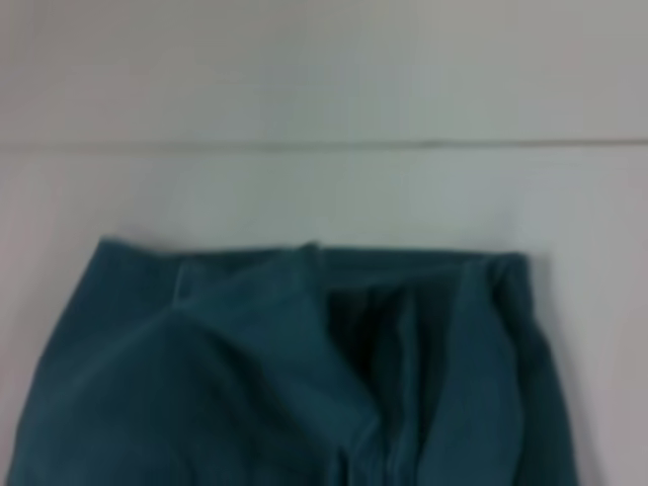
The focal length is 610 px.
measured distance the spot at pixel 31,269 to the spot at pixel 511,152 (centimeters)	33.9
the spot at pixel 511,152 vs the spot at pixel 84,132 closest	spot at pixel 511,152
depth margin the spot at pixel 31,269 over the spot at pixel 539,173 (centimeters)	10.7
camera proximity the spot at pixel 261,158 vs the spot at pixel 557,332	spot at pixel 557,332
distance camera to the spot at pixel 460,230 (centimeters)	34.1
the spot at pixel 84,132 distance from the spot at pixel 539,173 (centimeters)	35.6
